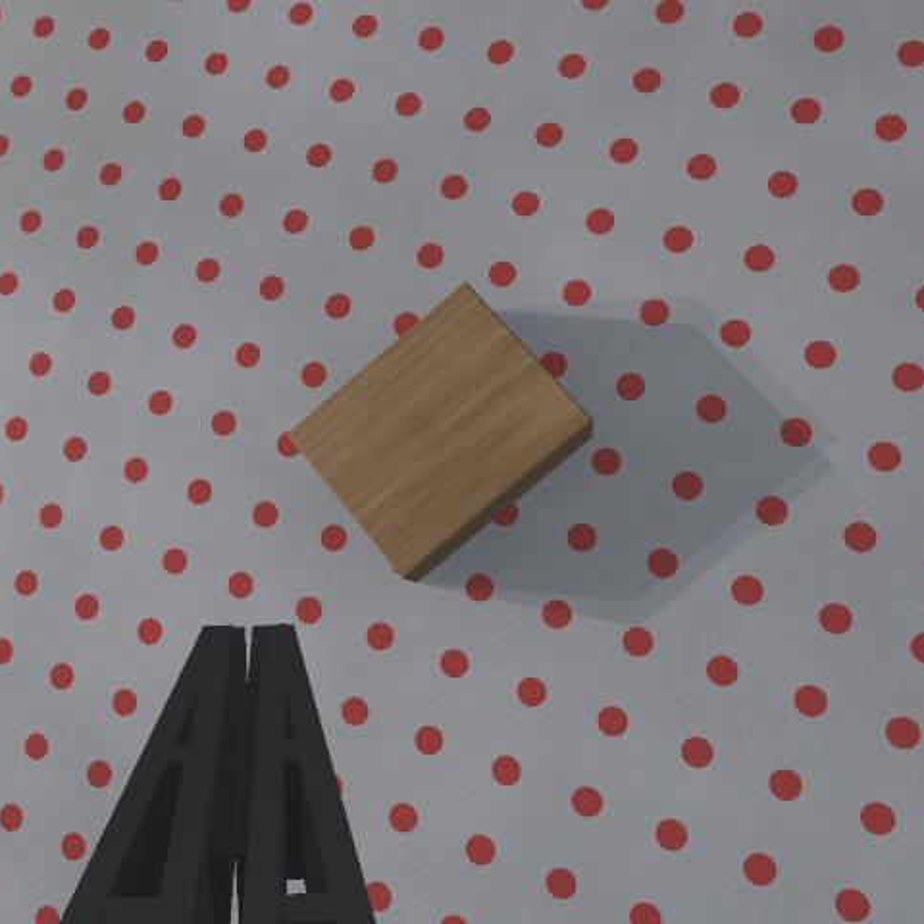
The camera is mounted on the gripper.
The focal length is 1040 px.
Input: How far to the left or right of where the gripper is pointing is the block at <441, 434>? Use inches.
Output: That's 1.3 inches to the right.
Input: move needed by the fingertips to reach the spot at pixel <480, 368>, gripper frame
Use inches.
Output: 1.6 inches to the right, 0.6 inches up and 3.0 inches forward to reach the spot at pixel <480, 368>.
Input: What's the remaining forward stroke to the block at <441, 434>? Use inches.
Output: 2.8 inches.
